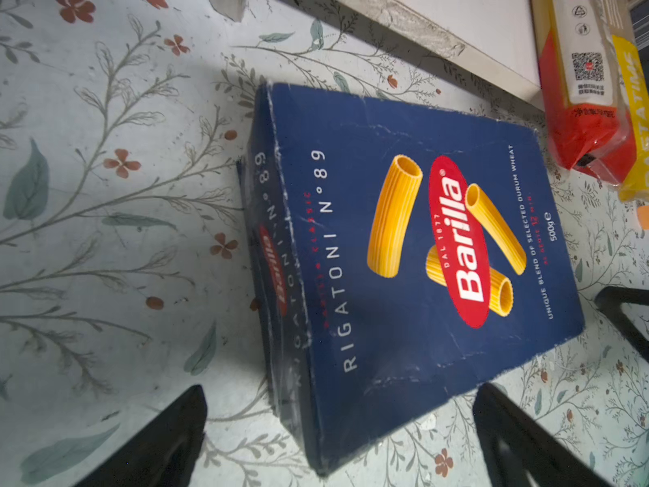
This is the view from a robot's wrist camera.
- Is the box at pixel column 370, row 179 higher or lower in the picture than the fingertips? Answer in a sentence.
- The box at pixel column 370, row 179 is higher in the picture.
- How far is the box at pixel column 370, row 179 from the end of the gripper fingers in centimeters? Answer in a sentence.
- The box lies roughly 8.7 cm from the fingertips.
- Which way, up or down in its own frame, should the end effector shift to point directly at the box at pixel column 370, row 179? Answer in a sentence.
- It's up.
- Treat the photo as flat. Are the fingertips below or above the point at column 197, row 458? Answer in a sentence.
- The fingertips appear above the point at column 197, row 458 in the photo.
